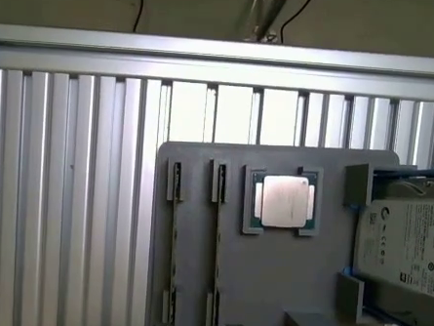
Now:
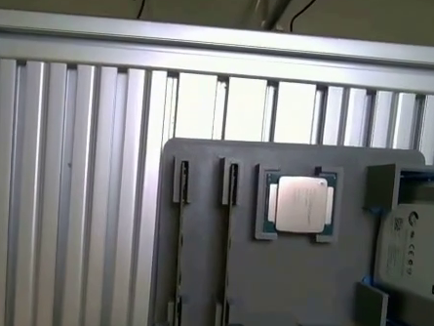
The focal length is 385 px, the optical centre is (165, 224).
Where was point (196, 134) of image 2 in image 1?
[188, 137]
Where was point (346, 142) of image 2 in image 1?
[327, 144]
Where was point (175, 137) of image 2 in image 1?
[169, 140]
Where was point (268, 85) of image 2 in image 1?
[254, 92]
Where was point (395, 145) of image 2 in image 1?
[372, 146]
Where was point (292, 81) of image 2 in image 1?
[276, 88]
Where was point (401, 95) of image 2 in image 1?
[376, 100]
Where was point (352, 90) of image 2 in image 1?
[331, 96]
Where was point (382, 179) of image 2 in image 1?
[358, 177]
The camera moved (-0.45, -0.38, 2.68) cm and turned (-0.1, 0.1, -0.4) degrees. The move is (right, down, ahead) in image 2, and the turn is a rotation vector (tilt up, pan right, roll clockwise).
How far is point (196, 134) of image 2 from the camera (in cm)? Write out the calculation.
Match in image 1: (188, 137)
Lens distortion: small
Corrected for the turn = (188, 137) rotated by (0.1, -0.1, 0.4) degrees = (188, 136)
Parallax in x = 188 - 196 = -8 px, too small to triangulate
Depth by eye ≈ 30.6 cm
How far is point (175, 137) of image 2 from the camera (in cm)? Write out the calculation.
Match in image 1: (169, 140)
Lens distortion: small
Corrected for the turn = (169, 140) rotated by (0.1, -0.1, 0.4) degrees = (169, 139)
Parallax in x = 169 - 175 = -6 px, too small to triangulate
Depth by eye ≈ 30.1 cm
